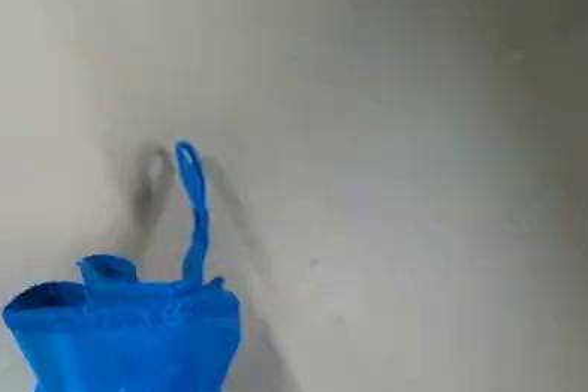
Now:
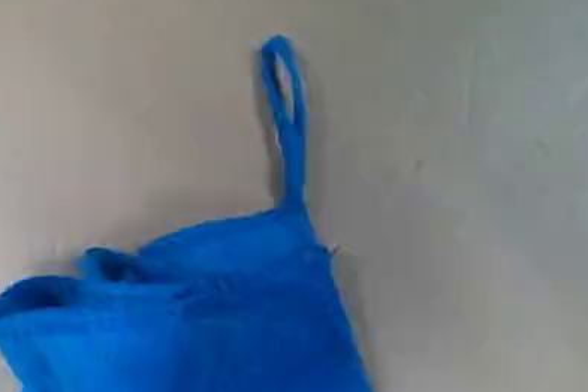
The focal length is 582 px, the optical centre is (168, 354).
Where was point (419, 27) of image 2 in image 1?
hidden
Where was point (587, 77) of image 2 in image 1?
hidden
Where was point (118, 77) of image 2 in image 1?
out of view
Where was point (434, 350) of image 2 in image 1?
out of view
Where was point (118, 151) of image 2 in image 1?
out of view
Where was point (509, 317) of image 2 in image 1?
out of view
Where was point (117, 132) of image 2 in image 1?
out of view
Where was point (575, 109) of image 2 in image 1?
hidden
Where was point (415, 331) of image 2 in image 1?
out of view
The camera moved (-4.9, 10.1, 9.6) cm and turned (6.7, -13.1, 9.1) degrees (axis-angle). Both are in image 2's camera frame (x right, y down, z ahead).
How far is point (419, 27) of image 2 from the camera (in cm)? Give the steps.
Same point in image 1: hidden, so can't triangulate
Depth by eye ≈ 15.5 cm
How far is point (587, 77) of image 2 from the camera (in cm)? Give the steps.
Same point in image 1: hidden, so can't triangulate
Depth by eye ≈ 15.1 cm
